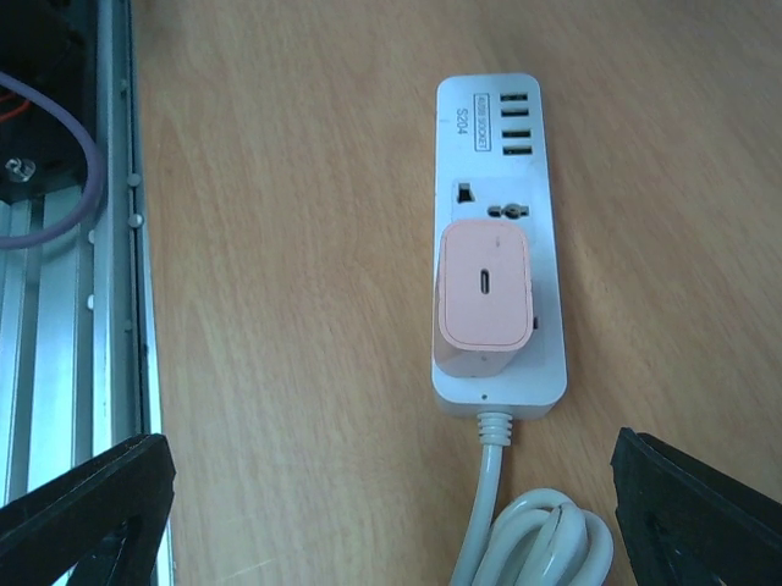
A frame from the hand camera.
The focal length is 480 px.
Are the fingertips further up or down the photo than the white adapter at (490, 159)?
down
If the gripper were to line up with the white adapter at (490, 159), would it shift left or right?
right
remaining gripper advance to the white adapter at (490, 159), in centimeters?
14.6
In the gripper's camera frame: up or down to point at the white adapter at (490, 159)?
up
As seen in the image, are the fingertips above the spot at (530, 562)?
yes
